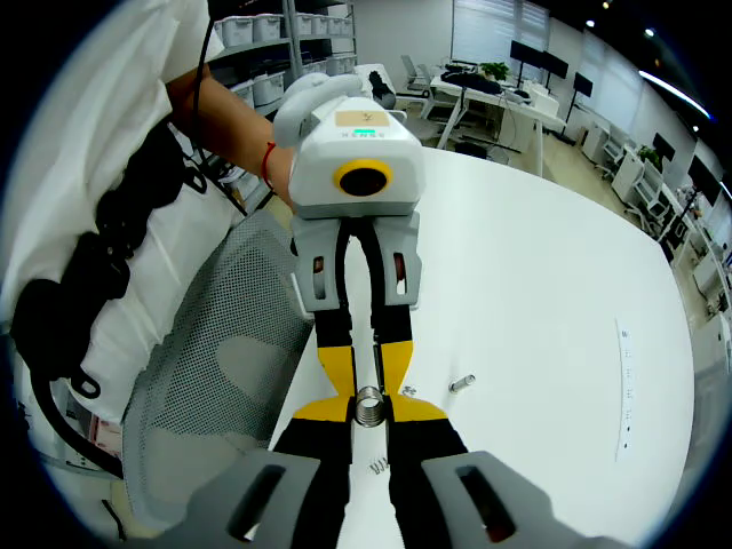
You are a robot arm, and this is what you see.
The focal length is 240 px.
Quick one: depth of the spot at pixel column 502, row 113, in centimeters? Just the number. 180.9
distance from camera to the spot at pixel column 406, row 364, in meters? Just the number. 0.144
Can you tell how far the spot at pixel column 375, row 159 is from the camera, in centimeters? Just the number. 10.0
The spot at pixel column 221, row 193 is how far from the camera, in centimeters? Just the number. 24.0
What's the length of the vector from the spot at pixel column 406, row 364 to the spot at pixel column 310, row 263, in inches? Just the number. 3.4
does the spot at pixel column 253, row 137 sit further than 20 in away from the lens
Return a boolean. false
